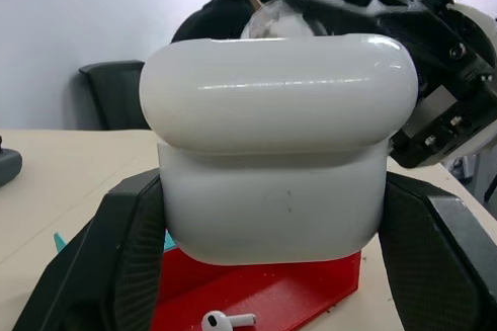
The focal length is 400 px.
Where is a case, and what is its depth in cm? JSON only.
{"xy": [274, 146], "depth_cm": 7.8}
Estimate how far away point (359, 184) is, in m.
0.083
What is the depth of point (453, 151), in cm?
13.5
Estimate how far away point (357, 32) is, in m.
0.107
